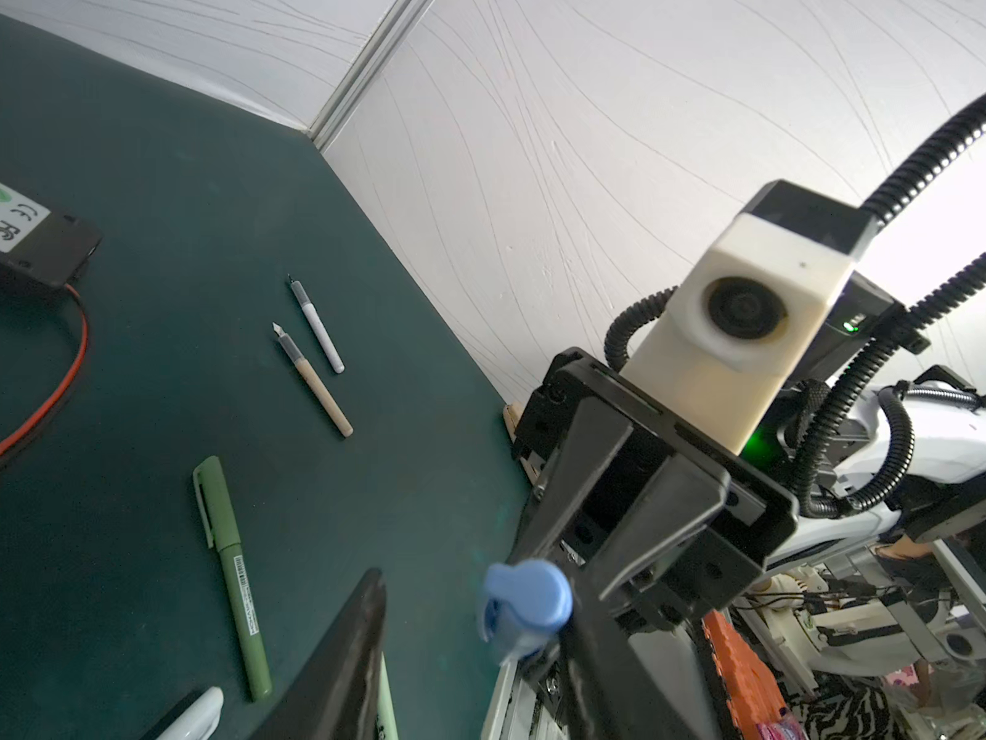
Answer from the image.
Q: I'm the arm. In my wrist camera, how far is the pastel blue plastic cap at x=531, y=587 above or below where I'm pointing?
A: up by 1.7 cm
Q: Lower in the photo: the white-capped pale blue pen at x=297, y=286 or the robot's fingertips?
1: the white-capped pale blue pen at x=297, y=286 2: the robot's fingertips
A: 2
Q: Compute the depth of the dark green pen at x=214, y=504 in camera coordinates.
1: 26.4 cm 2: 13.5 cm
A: 1
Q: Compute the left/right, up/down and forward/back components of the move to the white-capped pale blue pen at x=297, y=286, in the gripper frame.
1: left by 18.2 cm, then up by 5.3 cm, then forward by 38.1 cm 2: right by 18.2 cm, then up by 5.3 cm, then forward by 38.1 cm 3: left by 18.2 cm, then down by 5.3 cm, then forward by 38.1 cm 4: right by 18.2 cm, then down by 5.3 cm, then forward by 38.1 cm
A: 3
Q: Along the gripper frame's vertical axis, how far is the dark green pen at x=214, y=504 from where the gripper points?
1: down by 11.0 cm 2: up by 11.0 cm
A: 1
